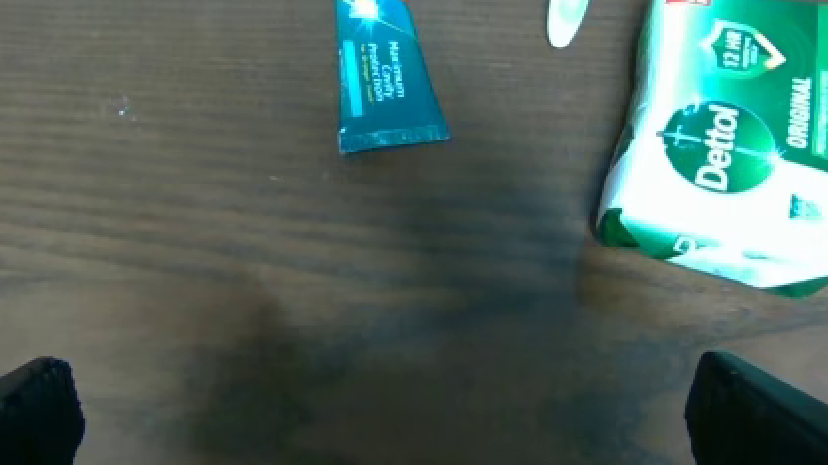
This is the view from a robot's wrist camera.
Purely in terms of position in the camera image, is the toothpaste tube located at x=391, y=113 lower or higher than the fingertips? higher
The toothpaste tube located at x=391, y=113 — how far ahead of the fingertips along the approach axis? about 12 centimetres
